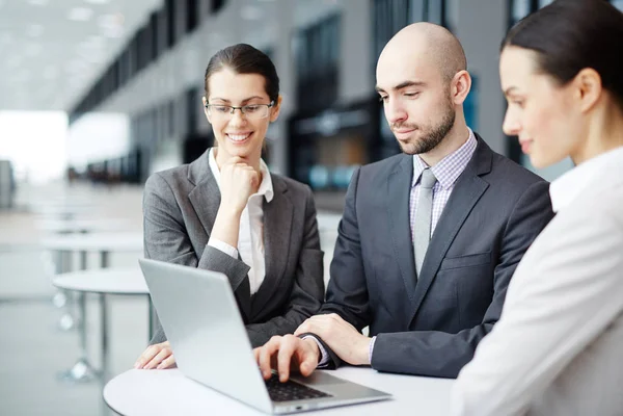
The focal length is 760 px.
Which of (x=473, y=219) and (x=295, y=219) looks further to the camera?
(x=295, y=219)

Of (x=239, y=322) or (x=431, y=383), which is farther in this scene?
(x=431, y=383)

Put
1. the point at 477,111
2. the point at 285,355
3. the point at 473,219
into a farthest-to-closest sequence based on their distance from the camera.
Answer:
the point at 477,111, the point at 473,219, the point at 285,355

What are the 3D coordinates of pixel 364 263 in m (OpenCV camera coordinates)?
(0.15, 0.16, 2.11)

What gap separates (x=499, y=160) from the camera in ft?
6.57

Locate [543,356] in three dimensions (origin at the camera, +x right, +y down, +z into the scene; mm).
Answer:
(343, 219, 1117)

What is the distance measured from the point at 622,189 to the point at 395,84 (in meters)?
0.91

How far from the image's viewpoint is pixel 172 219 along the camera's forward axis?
2.24 m

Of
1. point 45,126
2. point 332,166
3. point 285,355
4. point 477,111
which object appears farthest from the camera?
point 45,126

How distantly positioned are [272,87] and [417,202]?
59 centimetres

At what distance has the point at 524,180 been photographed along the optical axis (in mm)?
1918

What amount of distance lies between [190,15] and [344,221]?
54.9ft

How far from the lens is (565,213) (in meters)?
1.11

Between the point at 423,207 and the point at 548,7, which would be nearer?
the point at 548,7

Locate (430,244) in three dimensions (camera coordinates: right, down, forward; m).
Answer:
(0.30, 0.09, 1.91)

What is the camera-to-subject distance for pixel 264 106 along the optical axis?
2.26m

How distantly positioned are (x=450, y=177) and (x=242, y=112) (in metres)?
0.64

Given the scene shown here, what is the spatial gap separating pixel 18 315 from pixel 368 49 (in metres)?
4.85

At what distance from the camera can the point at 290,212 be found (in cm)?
236

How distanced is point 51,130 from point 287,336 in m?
46.3

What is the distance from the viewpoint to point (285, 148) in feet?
39.7

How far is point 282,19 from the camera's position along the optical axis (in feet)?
39.3

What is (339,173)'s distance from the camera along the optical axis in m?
9.90
